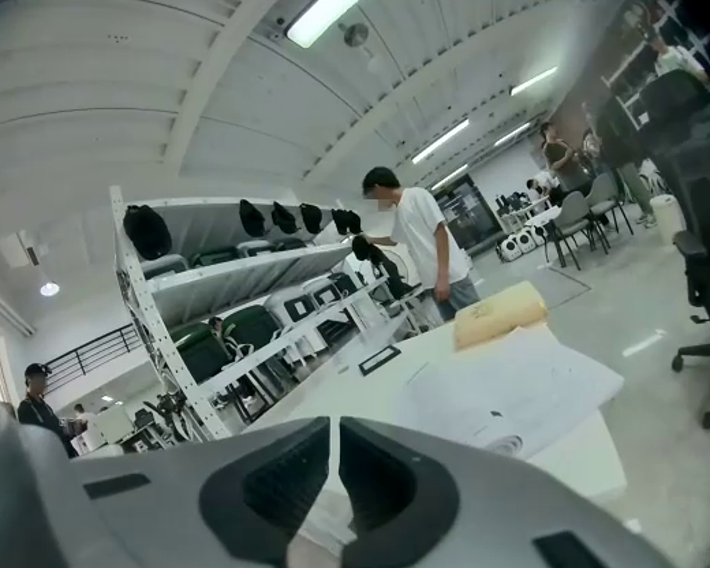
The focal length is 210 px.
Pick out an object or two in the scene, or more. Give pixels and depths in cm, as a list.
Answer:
- book (516, 395): 24.0 cm
- person (418, 240): 130.5 cm

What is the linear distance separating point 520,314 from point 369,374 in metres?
0.48

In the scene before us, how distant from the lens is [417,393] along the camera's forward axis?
39.4cm

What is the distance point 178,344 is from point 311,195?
9.390 feet

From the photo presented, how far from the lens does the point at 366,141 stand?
113.27 inches

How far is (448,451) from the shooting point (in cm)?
5.9

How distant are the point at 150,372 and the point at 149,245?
237.11 inches

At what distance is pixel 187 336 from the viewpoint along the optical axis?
27.68 inches

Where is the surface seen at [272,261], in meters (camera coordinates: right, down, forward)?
(-0.439, -0.129, 1.054)

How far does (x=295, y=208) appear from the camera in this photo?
150.1 cm

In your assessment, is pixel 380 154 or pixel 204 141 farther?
pixel 380 154

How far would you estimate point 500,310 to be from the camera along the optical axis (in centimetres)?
43.8

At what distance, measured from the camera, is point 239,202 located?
3.544ft

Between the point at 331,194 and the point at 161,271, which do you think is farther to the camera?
the point at 331,194

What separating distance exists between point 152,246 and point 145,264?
9.81 inches

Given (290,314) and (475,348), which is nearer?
(475,348)

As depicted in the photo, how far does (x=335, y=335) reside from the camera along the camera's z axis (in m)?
4.77

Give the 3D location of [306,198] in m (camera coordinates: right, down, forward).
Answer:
(-0.682, -1.257, 2.885)
